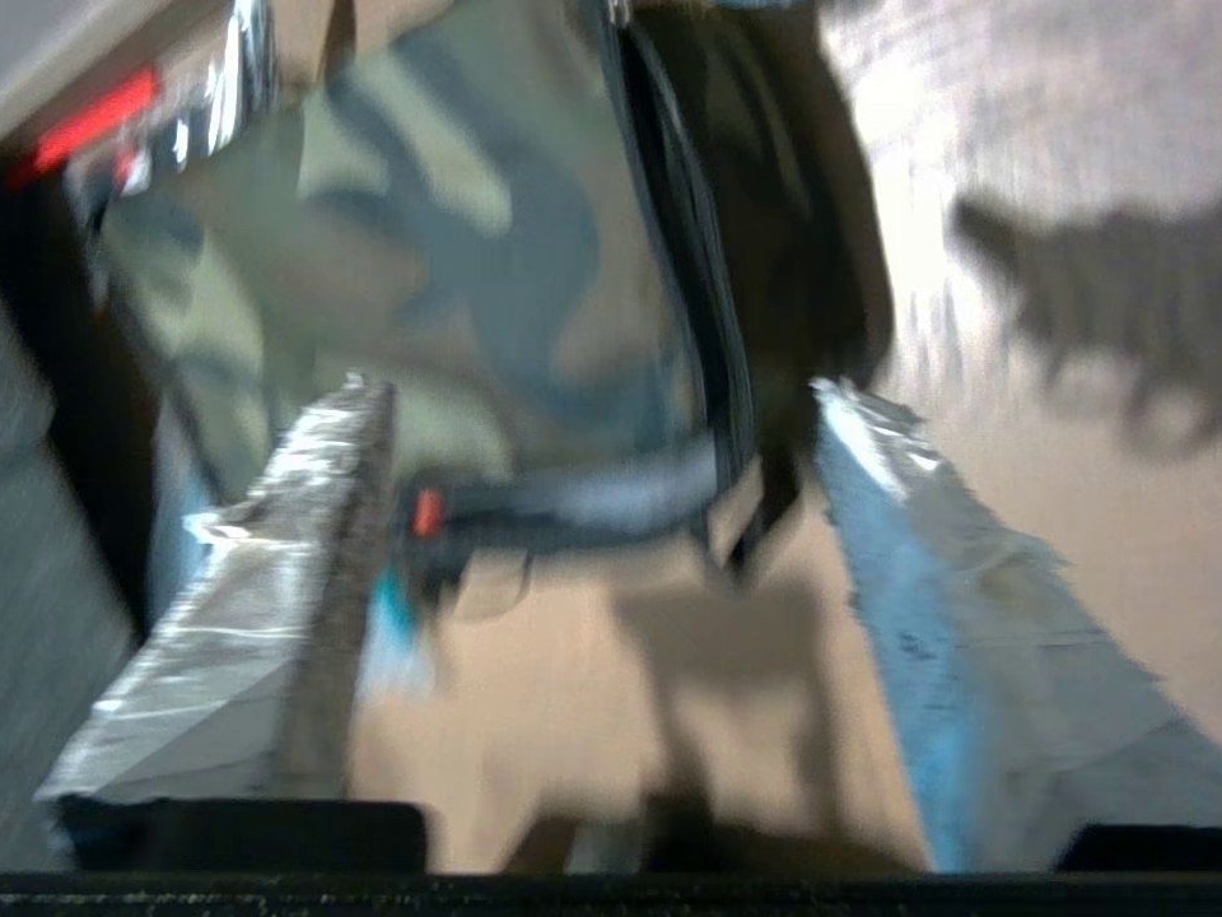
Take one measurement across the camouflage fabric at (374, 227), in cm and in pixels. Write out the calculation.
Physical size ≈ 17.0 cm
Edges: (329, 81), (449, 467)
Size in pixels = √((449 - 329)² + (467 - 81)²) = 404 px
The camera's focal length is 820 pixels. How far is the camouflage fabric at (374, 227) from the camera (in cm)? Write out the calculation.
Distance from the camera = focal length · physical size / size in pixels = 820 · 17.0 / 404 = 34.5 cm
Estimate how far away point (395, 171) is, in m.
0.33
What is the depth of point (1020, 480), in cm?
41.7
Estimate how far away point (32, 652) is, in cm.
64.6
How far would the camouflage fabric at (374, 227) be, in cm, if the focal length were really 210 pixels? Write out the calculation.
Distance from the camera = focal length · physical size / size in pixels = 210 · 17.0 / 404 = 8.8 cm
